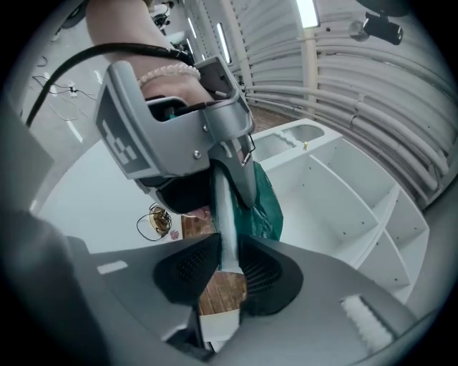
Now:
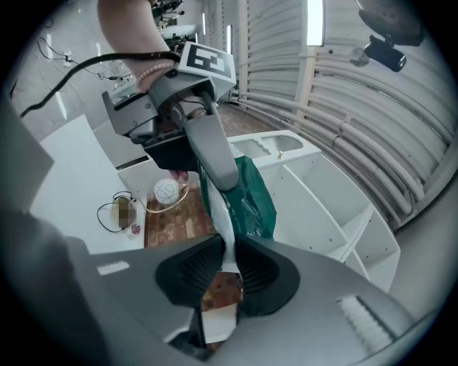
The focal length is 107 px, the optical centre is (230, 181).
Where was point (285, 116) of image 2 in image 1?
[297, 103]
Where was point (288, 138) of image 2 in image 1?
[308, 127]
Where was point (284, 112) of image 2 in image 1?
[295, 99]
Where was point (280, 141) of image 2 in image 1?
[301, 132]
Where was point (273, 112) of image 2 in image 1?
[284, 101]
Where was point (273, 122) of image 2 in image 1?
[286, 111]
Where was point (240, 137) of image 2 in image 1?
[261, 133]
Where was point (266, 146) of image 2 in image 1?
[289, 138]
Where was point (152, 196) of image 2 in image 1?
hidden
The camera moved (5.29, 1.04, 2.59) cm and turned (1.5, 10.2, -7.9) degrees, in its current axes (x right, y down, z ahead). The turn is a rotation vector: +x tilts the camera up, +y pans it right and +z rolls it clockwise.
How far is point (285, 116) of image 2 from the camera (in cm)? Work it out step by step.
In image 1: (297, 103)
Lens distortion: too large to triangulate
Depth by eye ~ 126.0 cm
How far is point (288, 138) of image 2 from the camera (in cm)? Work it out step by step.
In image 1: (308, 127)
Lens distortion: too large to triangulate
Depth by eye ~ 59.7 cm
